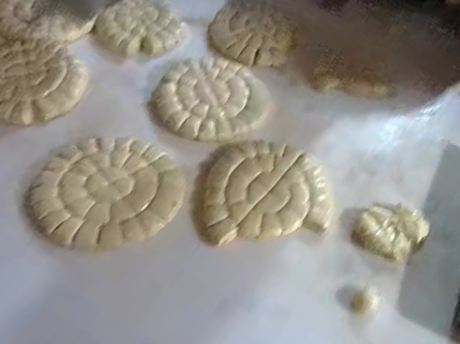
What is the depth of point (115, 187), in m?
0.792
